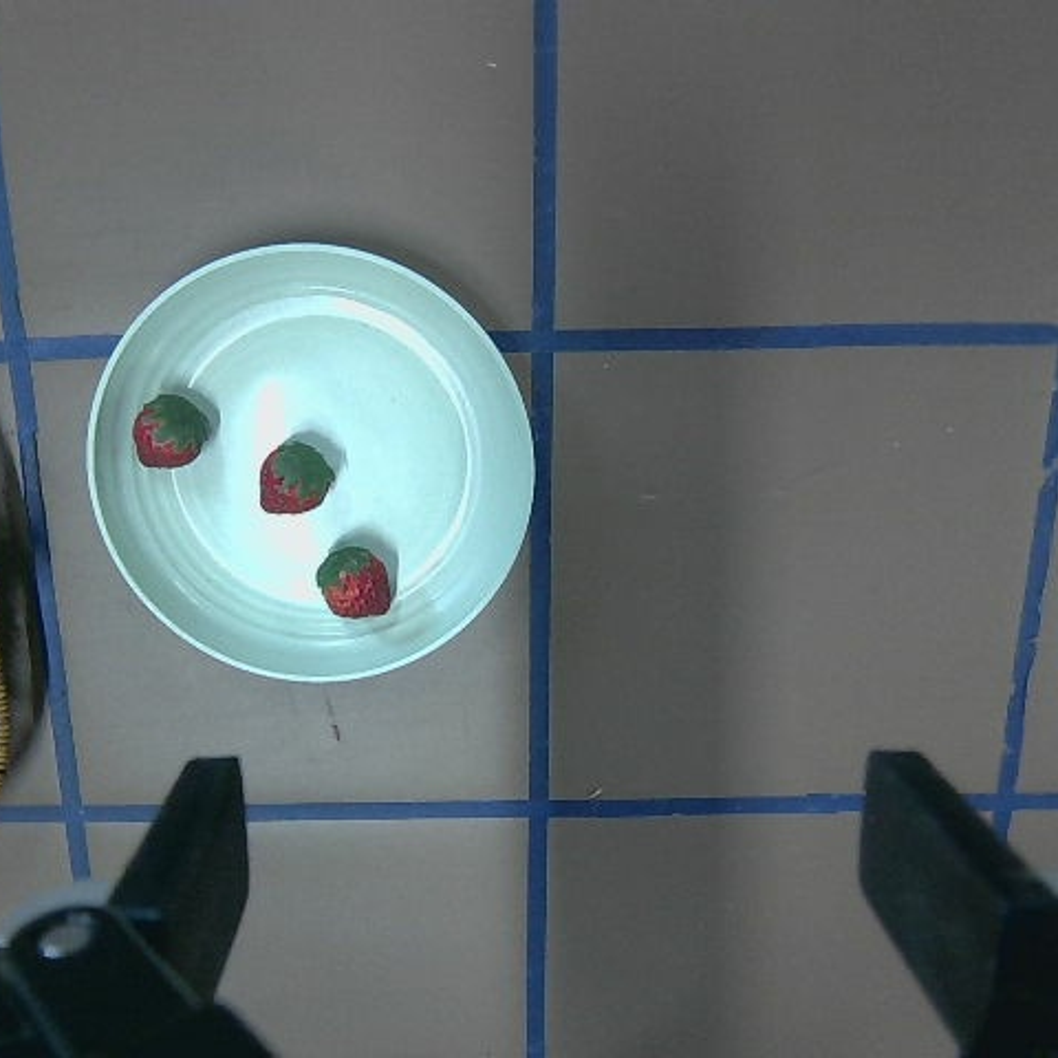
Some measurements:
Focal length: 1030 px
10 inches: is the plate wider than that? No
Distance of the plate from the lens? 17.9 inches
